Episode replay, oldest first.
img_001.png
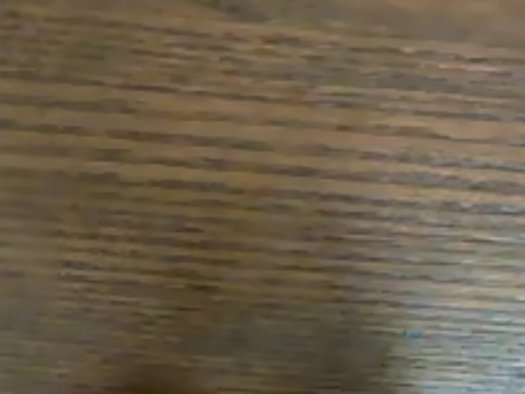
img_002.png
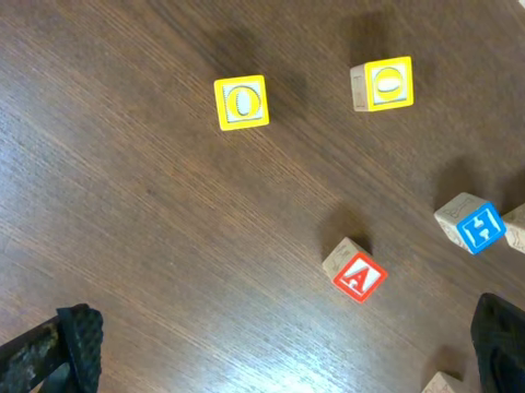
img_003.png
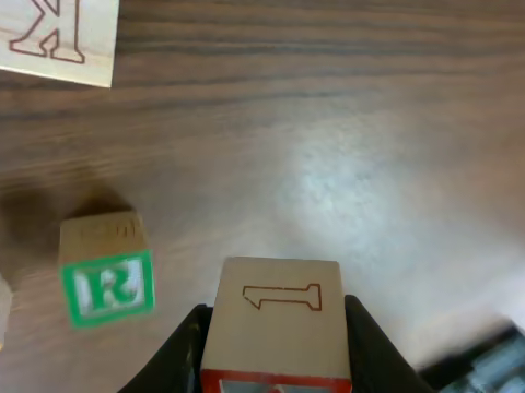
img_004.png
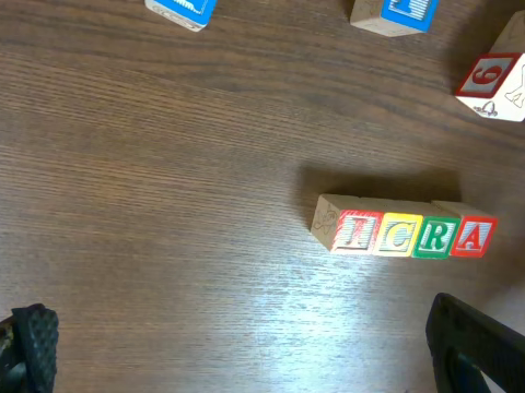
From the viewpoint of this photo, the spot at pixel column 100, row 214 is twenty centimetres away.
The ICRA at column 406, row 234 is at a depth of twenty-four centimetres.
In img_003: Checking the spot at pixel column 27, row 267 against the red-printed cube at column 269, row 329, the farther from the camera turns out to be the spot at pixel column 27, row 267.
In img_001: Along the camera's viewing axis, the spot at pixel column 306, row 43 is ten centimetres out.
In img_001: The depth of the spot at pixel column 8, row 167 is ten centimetres.
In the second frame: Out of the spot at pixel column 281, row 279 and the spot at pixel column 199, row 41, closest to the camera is the spot at pixel column 199, row 41.
